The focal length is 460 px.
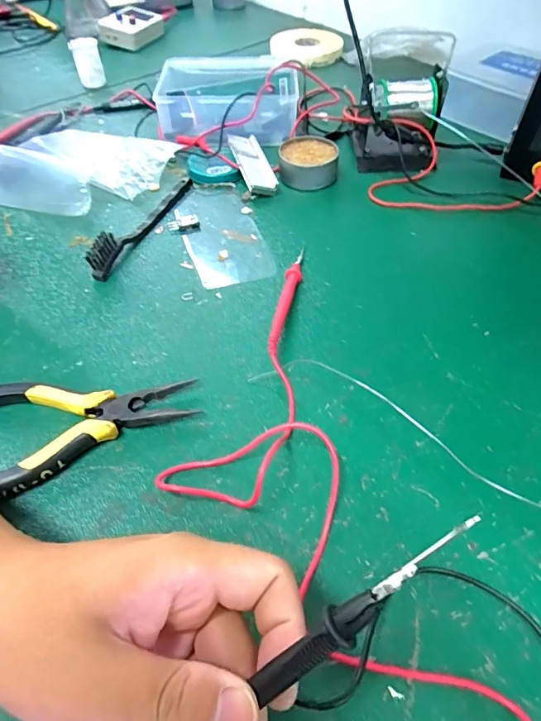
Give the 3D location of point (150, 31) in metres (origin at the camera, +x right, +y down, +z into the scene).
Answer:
(-0.204, -0.560, 0.788)

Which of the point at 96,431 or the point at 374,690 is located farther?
the point at 96,431

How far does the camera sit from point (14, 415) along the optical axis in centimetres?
32.6

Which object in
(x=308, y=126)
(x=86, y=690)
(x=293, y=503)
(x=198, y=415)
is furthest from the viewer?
(x=308, y=126)

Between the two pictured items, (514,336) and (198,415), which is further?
(514,336)

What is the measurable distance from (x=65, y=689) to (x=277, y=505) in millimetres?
149

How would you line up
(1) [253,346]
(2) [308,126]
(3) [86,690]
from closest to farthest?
(3) [86,690] → (1) [253,346] → (2) [308,126]

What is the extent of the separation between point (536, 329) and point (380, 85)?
31.8 cm

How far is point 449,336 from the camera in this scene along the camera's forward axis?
369 mm

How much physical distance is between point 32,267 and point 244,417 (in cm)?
25.3

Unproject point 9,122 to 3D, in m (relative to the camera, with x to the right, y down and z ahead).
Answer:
(-0.338, -0.308, 0.599)

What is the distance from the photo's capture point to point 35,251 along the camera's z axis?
1.433 feet

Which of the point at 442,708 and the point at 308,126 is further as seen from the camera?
the point at 308,126

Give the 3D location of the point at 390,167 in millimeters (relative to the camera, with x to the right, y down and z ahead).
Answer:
(133, -215, 516)

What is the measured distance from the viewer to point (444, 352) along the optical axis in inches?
14.17

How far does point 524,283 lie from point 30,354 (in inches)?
16.39

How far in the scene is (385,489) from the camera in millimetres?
283

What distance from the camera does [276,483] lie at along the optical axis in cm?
29.0

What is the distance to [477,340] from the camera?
0.365 m

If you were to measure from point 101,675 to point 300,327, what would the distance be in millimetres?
276

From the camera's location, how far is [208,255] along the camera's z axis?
429 mm

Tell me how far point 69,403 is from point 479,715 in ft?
0.944

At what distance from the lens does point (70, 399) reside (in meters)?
0.313
